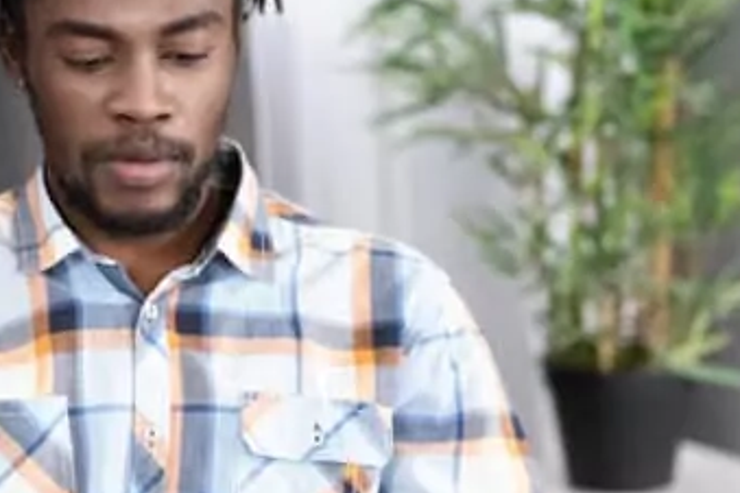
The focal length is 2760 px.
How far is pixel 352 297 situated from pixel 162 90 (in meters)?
0.19

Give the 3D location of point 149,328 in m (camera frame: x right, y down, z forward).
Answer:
(-0.14, 0.05, 1.76)

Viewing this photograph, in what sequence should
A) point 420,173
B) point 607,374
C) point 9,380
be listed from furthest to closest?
1. point 420,173
2. point 607,374
3. point 9,380

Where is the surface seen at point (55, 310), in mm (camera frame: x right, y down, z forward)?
(-201, 41, 1764)

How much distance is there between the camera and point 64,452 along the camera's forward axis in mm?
1729

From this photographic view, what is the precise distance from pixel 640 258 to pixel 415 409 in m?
0.72

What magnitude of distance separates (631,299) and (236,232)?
31.2 inches

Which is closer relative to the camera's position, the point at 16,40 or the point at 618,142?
the point at 16,40

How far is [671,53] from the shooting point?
2.44 metres

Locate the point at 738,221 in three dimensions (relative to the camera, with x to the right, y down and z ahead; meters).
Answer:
(0.38, -0.03, 2.87)

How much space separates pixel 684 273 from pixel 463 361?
87cm

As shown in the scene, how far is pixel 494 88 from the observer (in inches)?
97.9

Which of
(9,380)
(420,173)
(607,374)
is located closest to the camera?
(9,380)

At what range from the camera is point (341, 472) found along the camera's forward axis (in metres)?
1.76

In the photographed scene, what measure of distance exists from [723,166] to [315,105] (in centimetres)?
45

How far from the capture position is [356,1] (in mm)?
2733

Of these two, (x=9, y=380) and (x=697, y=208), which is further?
(x=697, y=208)

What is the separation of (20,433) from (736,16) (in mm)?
1336

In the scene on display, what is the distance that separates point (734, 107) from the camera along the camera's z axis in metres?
2.46

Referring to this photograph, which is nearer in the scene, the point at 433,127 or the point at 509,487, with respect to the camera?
the point at 509,487

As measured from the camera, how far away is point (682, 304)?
247 centimetres

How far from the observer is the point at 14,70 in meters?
1.80

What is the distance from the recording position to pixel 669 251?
250 cm
